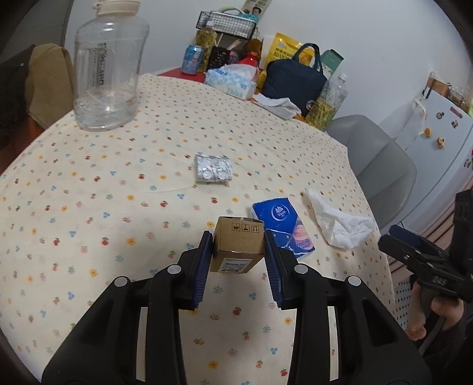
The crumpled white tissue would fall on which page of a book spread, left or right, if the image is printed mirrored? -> left
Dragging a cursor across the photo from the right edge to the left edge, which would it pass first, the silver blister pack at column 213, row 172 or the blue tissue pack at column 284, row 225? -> the blue tissue pack
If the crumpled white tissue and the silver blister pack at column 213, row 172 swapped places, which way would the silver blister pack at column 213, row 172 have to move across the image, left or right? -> right
